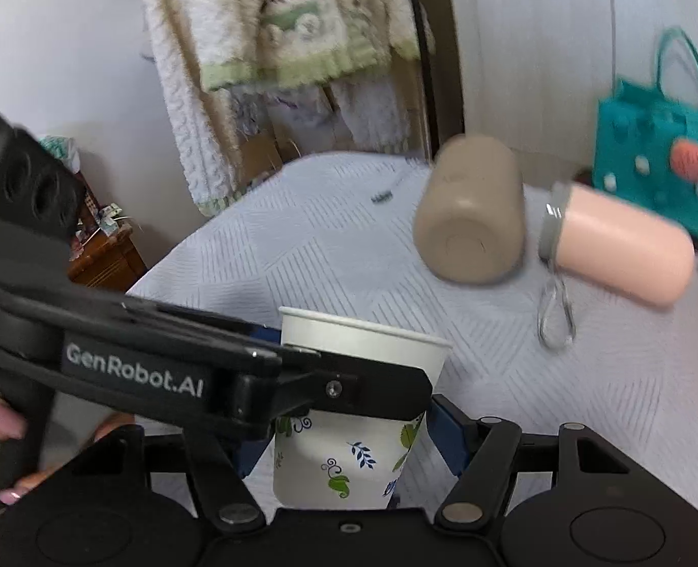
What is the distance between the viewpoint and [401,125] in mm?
960

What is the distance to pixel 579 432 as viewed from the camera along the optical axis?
0.08 m

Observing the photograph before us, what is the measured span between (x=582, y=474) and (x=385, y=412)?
63 millimetres

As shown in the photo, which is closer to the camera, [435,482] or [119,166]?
[435,482]

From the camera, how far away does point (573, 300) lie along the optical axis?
0.22 m

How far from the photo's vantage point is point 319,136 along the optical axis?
1310 millimetres

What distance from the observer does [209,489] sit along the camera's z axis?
59 mm

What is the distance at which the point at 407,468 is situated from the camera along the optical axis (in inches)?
6.60

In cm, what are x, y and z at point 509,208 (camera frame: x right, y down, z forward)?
(9.7, -4.7, 21.2)

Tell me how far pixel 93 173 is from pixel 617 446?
4.802 ft

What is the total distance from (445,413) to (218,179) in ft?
2.95

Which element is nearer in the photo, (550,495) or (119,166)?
(550,495)

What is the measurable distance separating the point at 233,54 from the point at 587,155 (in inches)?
28.87

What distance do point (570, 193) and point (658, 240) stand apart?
2.70 inches

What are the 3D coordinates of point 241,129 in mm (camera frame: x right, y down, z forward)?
(-397, -584, 1296)

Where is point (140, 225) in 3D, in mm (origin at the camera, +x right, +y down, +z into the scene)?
(-795, -237, 1286)

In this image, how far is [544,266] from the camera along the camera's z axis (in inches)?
9.92

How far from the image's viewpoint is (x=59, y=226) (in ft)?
0.38

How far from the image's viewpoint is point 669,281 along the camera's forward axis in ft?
0.59

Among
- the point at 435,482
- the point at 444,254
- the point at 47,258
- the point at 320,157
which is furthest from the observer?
the point at 320,157

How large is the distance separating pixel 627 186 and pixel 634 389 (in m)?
0.54

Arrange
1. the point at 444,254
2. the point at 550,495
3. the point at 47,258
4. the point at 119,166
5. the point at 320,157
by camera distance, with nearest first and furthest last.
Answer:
the point at 550,495 → the point at 47,258 → the point at 444,254 → the point at 320,157 → the point at 119,166

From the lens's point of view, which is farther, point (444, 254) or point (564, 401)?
point (444, 254)
